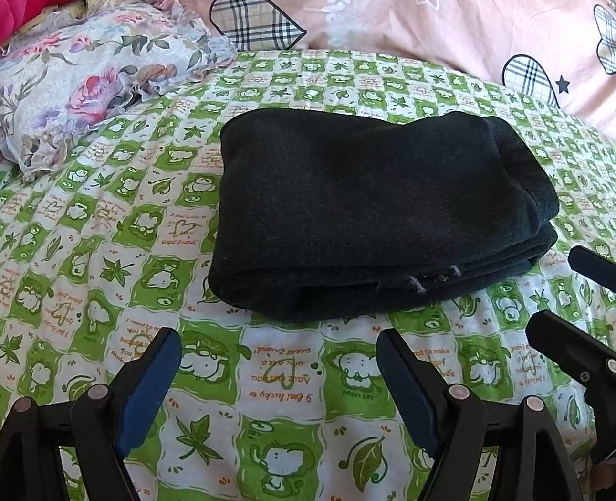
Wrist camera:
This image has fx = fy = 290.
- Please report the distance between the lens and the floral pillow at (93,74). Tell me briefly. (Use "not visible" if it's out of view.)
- Estimated at 269 millimetres.
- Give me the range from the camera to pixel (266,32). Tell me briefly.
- About 408 millimetres.
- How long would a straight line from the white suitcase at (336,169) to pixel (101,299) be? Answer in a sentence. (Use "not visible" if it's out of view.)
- not visible
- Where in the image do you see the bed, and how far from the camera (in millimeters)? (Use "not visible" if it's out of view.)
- (45,266), 162 millimetres
